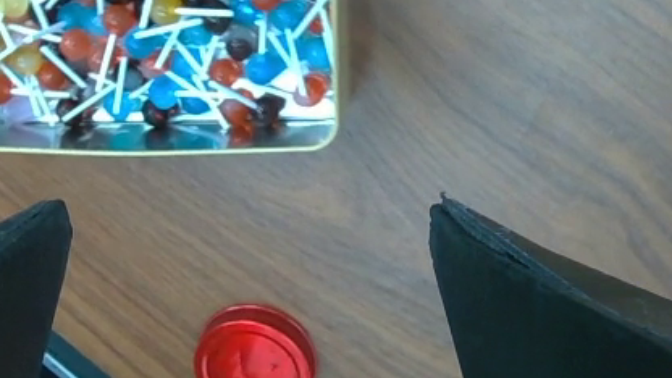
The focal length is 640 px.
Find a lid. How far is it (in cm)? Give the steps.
Pixel: (256, 361)
Endpoints: (196, 351), (314, 375)
Size in pixels = sqrt((314 - 196)**2 + (375 - 351)**2) = 120 px
Real size ~ 6.2 cm
Depth = focal length * real size / size in pixels = 640 * 6.2 / 120 = 33.1 cm
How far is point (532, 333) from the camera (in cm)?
9.5
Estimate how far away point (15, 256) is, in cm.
11.8
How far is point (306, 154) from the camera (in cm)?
29.8
